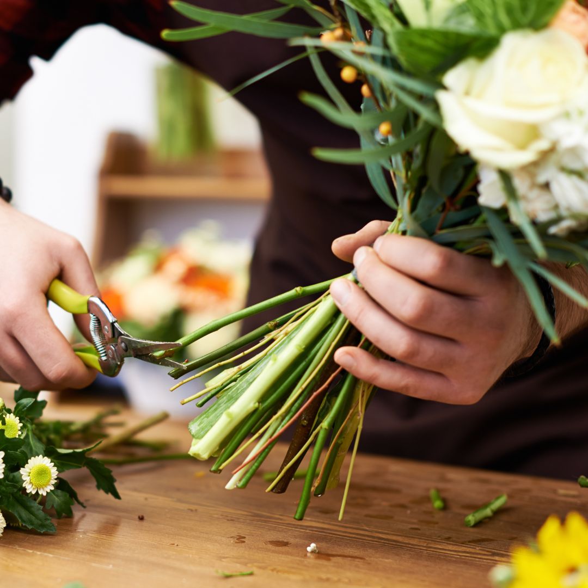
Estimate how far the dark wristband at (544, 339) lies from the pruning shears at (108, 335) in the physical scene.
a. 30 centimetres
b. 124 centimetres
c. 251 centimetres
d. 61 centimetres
a.
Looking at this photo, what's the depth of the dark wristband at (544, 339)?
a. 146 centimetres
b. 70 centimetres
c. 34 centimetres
b.
